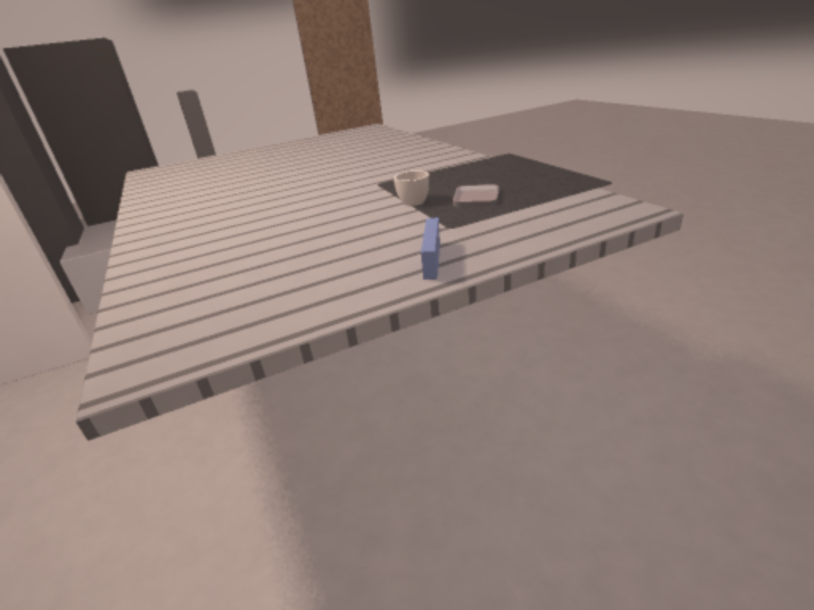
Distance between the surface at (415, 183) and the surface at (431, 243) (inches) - 10.2 inches
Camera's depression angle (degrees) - 31°
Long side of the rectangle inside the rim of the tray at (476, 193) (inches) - 3.4 inches
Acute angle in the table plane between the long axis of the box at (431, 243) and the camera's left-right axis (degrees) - 85°
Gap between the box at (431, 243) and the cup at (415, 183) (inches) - 6.5 inches
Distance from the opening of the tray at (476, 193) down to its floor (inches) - 0.3 inches
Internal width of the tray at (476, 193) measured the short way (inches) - 2.9 inches
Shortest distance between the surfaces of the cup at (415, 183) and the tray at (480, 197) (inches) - 1.9 inches
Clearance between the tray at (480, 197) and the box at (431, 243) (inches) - 6.0 inches
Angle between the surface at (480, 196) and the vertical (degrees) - 89°
